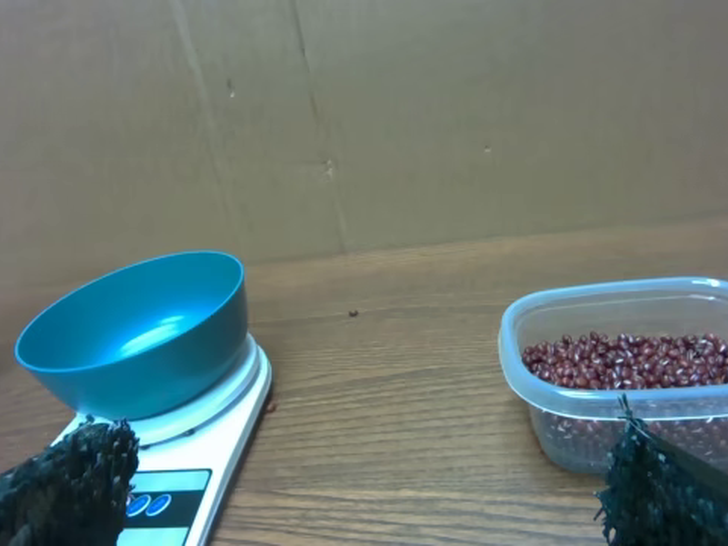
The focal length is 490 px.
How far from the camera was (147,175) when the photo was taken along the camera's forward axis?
0.654m

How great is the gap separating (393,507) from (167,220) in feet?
1.723

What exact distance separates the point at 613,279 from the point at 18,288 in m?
0.831

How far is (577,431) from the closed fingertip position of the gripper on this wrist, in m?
0.207

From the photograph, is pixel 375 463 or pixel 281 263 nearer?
pixel 375 463

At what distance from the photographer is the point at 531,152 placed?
1.830 ft

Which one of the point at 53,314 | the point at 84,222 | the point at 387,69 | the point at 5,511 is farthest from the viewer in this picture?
the point at 84,222

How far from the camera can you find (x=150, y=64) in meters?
0.591

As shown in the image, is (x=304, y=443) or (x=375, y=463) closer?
(x=375, y=463)

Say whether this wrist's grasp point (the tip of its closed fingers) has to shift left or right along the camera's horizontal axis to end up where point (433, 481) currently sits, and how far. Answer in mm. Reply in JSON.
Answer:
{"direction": "right", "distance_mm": 41}

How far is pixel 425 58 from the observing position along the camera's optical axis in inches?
21.09

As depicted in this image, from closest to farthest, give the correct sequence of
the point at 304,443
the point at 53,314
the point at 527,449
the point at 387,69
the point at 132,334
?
the point at 527,449
the point at 304,443
the point at 53,314
the point at 132,334
the point at 387,69

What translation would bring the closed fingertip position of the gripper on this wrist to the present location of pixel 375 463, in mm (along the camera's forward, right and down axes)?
(232, 6, 92)

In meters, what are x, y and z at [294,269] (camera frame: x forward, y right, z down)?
(0.637, -0.088, -0.005)

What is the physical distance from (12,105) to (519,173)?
0.650 meters

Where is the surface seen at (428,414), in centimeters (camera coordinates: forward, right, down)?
(35.8, 4.7, 10.3)

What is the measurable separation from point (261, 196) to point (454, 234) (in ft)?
0.826

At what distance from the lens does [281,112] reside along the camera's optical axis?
1.934ft

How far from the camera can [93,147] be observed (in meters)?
0.651

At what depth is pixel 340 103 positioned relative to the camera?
1.879 feet

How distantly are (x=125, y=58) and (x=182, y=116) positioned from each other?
0.299ft

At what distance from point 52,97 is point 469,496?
673 mm

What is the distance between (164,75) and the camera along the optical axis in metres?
0.594

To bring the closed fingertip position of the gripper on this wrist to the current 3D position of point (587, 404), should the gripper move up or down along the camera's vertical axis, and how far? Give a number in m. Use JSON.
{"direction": "down", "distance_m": 0.031}

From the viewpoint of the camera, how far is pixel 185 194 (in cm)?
65.7

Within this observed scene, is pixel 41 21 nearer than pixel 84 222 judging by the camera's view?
Yes

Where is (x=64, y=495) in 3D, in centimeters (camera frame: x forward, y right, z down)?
(7.6, -4.6, 3.4)
